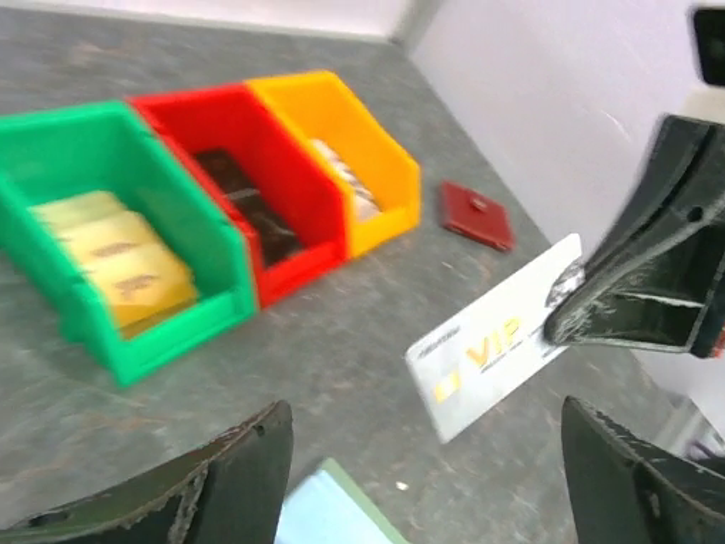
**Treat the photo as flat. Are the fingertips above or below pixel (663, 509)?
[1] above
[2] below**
1

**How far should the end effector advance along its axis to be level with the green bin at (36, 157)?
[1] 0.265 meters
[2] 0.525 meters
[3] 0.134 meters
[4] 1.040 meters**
1

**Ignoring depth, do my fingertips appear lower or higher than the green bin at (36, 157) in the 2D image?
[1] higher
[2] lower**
2

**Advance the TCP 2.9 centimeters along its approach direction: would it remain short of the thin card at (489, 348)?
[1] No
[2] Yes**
2

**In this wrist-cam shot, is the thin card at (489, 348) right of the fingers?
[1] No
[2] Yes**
2

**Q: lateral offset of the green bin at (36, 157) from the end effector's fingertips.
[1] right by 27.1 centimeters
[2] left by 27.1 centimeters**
2

